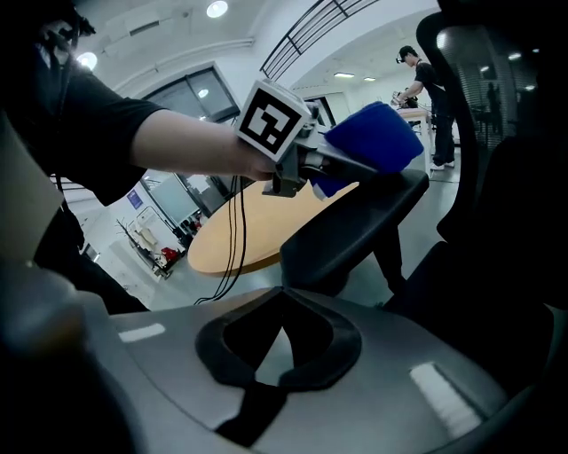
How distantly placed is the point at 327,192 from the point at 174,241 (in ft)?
13.604

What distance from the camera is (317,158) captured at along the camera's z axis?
0.150 metres

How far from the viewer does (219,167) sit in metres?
0.169

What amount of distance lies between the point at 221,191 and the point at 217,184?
0.235m

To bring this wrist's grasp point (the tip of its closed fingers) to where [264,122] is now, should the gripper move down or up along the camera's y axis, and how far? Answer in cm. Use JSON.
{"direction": "up", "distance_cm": 15.4}

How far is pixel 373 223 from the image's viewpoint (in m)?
0.128

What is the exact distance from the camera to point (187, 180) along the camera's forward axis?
3196mm

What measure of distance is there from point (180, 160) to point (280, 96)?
15.0cm

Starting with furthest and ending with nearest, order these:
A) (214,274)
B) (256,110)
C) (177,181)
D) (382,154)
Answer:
(177,181) > (214,274) > (382,154) > (256,110)

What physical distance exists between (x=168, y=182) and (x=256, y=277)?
3.663 m

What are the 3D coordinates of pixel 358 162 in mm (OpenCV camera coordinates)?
(93, -72, 147)

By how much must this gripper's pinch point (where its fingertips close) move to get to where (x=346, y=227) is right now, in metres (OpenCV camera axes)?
(0.078, -0.045, 0.039)

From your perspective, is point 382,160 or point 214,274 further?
point 214,274

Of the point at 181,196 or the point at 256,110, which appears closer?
the point at 256,110

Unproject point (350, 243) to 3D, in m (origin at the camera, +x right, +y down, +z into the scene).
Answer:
(0.066, 0.023, 0.126)

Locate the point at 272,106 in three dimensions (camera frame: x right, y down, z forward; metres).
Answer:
(-0.011, -0.110, 0.106)

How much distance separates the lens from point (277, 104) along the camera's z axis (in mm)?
103

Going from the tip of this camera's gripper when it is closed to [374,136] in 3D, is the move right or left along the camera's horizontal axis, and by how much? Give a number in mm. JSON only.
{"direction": "right", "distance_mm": 115}

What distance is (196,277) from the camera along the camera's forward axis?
77.15 inches

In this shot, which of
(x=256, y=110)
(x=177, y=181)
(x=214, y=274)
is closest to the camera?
(x=256, y=110)

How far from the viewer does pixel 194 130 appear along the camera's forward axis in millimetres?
135

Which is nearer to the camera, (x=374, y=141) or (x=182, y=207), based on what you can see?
(x=374, y=141)

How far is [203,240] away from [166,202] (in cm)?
380.3

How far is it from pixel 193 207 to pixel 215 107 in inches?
119.97

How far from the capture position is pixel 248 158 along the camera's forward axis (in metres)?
0.163

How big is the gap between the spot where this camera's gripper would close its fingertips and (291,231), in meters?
0.199

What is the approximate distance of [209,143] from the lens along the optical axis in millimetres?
144
